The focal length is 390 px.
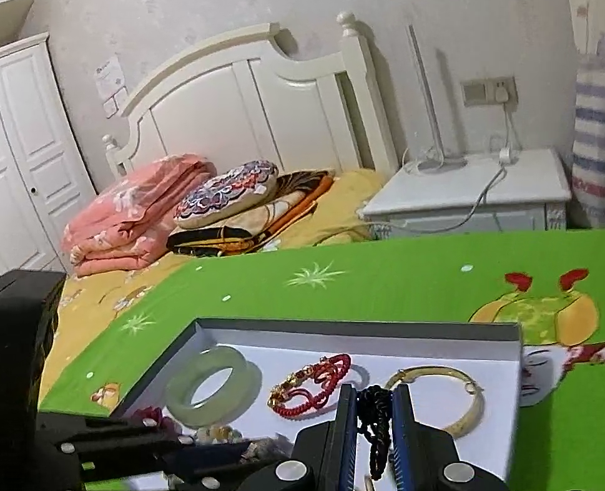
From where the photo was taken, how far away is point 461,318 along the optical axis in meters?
0.270

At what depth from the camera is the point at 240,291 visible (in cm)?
45.2

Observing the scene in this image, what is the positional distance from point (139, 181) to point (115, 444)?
1.408 m

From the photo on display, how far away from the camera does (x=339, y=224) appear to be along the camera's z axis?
1.010 meters

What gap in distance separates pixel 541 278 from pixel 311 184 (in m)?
1.001

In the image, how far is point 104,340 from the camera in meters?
0.482

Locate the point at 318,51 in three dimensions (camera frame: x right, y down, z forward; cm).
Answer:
(2.7, -68.7, 124.0)

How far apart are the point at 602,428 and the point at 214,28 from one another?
1671mm

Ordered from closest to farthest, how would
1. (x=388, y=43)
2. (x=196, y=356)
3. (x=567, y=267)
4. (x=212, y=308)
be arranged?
(x=567, y=267) < (x=196, y=356) < (x=212, y=308) < (x=388, y=43)

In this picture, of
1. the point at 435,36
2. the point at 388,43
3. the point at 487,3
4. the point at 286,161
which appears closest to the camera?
the point at 487,3

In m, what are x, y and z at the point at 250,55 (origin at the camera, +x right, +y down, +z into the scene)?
(-0.217, -0.712, 1.313)

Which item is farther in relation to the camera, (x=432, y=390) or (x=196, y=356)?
(x=196, y=356)

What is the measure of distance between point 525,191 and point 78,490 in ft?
3.039

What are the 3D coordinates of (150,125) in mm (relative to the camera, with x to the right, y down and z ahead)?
(-756, -599, 1732)

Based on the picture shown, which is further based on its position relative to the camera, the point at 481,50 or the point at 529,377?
the point at 481,50

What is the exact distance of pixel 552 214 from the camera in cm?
75.1

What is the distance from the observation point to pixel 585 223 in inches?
29.70

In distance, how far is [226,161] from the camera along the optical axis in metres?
1.616

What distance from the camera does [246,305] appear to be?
0.417 meters

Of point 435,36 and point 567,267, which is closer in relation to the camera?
point 567,267

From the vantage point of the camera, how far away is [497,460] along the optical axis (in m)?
0.155

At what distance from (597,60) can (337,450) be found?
0.934 meters

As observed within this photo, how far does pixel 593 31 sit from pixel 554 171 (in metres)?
0.395
